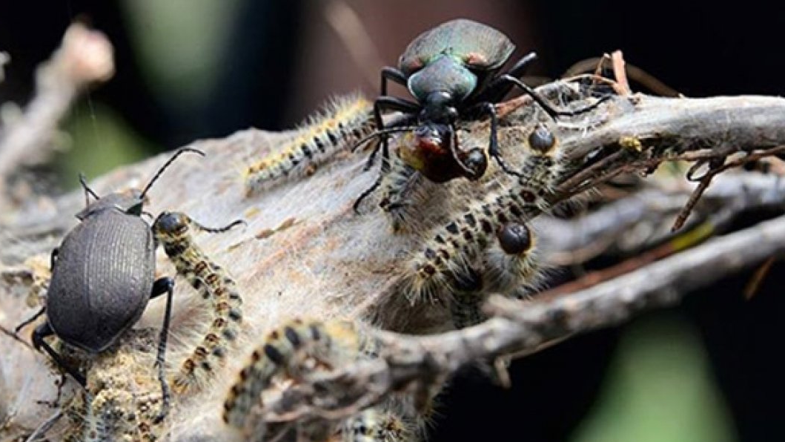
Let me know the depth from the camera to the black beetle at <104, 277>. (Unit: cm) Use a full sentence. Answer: Relative to the camera, the black beetle at <104, 277> sits at a depth of 20.1 cm.
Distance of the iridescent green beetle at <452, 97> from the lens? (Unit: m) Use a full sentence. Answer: The iridescent green beetle at <452, 97> is at a depth of 0.198 m.
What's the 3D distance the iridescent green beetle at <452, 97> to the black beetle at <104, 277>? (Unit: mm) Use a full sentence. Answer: The segment joining the iridescent green beetle at <452, 97> and the black beetle at <104, 277> has a length of 50 mm.
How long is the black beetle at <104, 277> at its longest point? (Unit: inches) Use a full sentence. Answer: The real-world length of the black beetle at <104, 277> comes to approximately 1.3 in.
